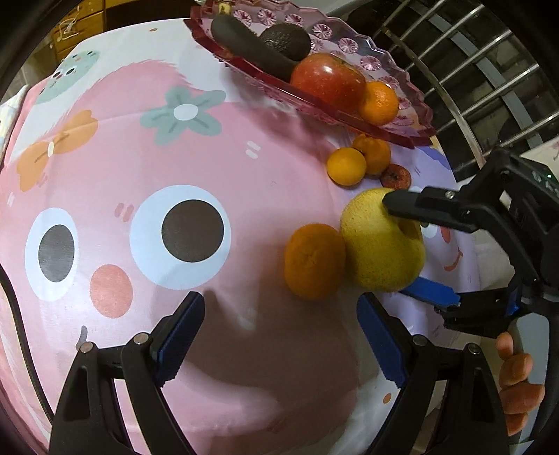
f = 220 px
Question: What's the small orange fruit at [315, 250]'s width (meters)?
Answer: ~0.034 meters.

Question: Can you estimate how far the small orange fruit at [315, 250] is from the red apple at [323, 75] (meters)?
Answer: ~0.130 meters.

